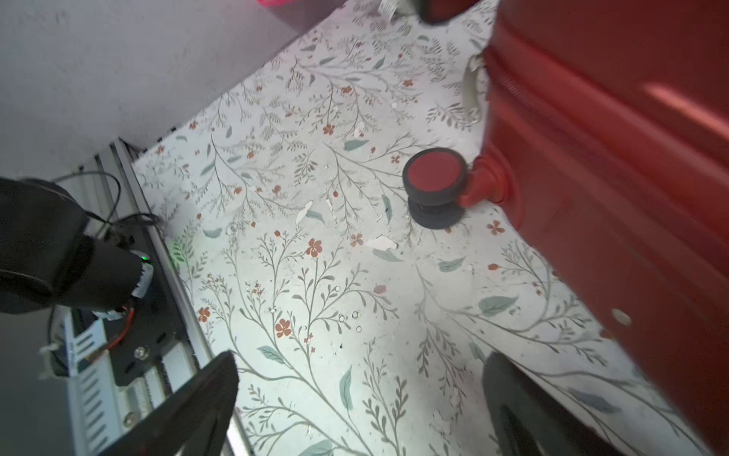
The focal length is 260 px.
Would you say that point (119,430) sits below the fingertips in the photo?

yes

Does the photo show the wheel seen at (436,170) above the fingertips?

yes

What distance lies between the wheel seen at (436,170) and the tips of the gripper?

17.6 cm

